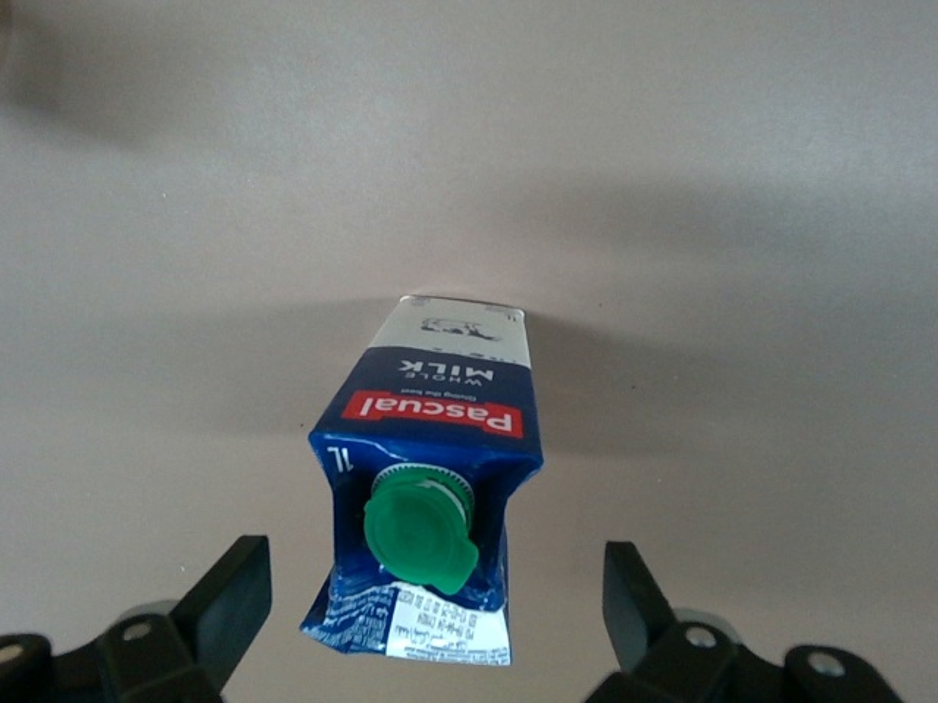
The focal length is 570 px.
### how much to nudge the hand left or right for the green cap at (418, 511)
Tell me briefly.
4 mm left, roughly.

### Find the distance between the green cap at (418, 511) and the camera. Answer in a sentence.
Its depth is about 150 mm.

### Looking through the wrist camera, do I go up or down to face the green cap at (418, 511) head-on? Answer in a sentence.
The answer is up.

